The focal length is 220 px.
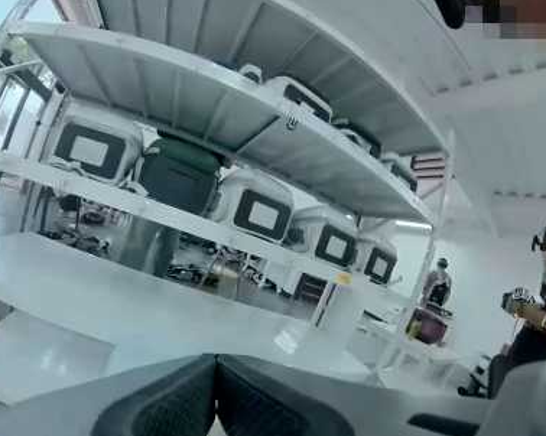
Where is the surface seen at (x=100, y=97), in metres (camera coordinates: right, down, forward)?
(-0.797, -0.640, 0.801)

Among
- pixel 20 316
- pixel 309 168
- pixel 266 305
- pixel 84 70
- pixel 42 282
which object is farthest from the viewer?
pixel 266 305

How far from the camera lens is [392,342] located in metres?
1.014

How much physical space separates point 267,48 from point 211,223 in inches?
35.12

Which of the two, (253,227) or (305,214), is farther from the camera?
(305,214)

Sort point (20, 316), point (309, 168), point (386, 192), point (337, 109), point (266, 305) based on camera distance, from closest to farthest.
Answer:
point (20, 316)
point (386, 192)
point (309, 168)
point (337, 109)
point (266, 305)

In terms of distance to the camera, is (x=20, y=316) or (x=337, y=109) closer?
(x=20, y=316)

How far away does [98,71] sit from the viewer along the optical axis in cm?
58.9

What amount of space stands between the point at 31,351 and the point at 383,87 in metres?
1.539

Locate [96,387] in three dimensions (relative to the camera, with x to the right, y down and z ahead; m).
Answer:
(-0.062, 0.063, 0.048)

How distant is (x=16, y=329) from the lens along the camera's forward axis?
9.99 inches

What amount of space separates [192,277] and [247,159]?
1.707 metres

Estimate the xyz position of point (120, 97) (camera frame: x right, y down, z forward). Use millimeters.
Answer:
(-666, -599, 803)

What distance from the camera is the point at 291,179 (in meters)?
1.369

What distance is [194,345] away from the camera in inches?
22.84

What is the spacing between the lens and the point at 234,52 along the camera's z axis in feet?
3.198

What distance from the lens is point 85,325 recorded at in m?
0.401

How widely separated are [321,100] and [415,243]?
462.6 centimetres

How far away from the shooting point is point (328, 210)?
3.220 ft

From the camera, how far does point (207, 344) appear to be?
2.055 feet

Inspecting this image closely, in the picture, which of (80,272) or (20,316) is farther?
(80,272)

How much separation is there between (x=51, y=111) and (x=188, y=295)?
124.5cm

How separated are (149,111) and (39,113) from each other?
213.14 inches
